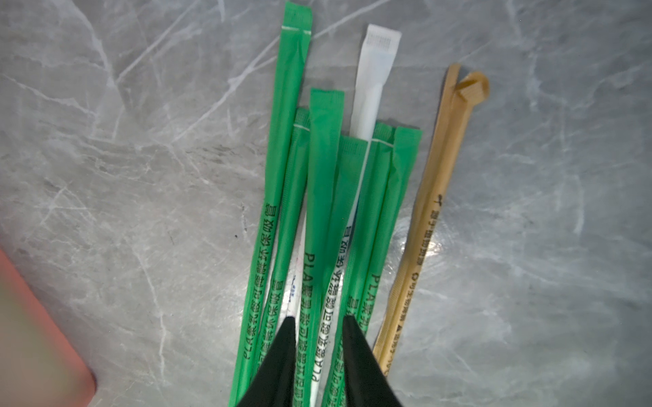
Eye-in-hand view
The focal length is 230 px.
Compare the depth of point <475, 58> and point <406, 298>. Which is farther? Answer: point <406, 298>
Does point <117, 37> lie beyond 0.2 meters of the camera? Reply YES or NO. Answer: NO
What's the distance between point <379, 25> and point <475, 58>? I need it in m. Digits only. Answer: 0.043
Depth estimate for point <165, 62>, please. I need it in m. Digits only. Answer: 0.111
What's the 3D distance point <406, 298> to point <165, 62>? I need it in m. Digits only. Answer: 0.165
